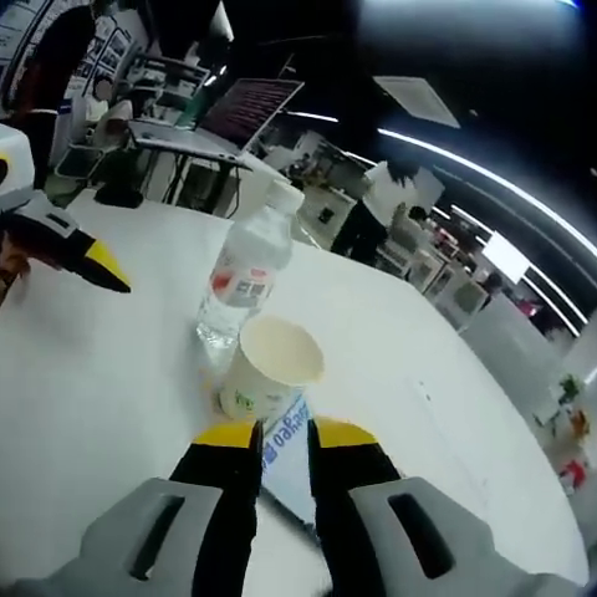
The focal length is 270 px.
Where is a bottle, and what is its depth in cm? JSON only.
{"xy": [258, 248], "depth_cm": 21.1}
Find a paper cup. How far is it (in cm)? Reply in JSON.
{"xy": [276, 361], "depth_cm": 18.2}
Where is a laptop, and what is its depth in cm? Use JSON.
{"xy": [240, 115], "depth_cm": 54.5}
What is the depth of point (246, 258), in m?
0.213
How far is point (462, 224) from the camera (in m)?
2.954
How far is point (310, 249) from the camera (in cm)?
70.6
